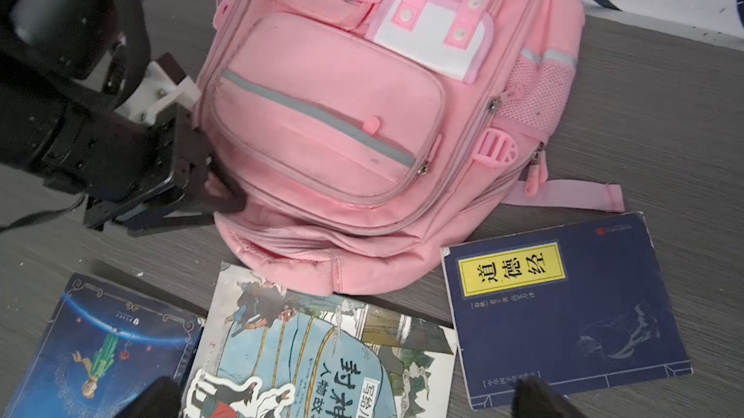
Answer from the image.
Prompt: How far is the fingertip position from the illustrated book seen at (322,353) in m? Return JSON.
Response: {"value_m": 0.244}

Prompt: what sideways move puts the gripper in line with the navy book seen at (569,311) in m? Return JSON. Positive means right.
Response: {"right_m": 0.172}

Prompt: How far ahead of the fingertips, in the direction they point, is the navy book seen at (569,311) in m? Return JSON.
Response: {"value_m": 0.161}

